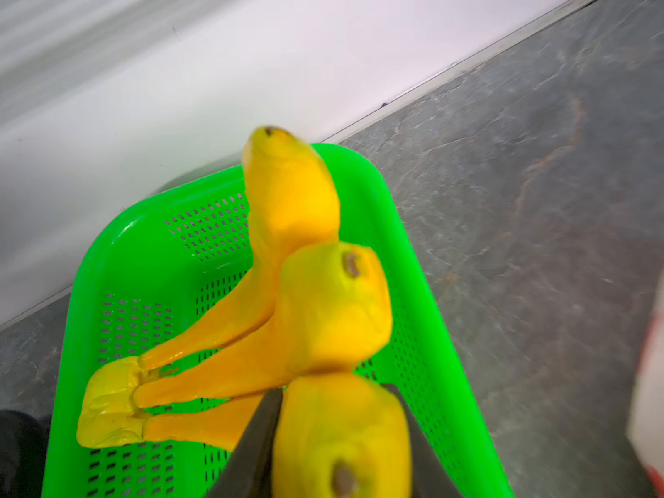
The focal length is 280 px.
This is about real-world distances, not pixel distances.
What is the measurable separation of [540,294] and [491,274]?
0.04 meters

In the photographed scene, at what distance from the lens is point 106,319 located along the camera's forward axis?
22.5 centimetres

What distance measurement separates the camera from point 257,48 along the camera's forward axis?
26.6cm

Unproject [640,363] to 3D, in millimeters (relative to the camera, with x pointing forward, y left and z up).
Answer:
(237, -252, -88)

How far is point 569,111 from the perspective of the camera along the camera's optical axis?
33.3cm

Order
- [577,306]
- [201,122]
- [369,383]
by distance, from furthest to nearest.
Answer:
[201,122] > [577,306] > [369,383]

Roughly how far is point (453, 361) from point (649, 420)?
0.19m

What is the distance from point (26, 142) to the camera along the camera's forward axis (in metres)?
0.24

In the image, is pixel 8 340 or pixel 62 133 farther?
pixel 8 340

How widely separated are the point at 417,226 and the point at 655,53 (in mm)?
362

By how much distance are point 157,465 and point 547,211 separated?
0.42 metres

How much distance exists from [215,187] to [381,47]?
0.25m

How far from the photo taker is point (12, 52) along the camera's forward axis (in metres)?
0.20

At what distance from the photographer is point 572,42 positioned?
37.0 cm

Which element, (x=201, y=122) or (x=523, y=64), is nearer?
(x=201, y=122)

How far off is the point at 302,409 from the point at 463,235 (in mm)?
278

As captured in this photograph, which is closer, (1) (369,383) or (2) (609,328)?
(1) (369,383)

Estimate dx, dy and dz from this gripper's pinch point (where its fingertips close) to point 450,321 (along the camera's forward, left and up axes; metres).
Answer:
(0.172, -0.114, -0.014)

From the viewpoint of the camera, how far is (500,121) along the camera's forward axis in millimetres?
341

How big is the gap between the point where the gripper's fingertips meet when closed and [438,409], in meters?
0.10

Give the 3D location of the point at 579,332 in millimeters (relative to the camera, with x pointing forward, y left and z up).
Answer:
(251, -216, -68)

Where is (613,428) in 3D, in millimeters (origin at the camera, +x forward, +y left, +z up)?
(224, -218, -131)

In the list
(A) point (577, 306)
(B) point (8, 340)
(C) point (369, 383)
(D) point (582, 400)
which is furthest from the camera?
(B) point (8, 340)

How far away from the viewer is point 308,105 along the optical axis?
33.7 cm

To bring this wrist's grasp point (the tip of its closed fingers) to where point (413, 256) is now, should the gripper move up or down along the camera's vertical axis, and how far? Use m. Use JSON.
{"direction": "up", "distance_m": 0.045}

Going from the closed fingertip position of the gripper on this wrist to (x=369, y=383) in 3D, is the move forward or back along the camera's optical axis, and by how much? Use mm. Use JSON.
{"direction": "back", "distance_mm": 25}

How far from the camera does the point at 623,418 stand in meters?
0.23
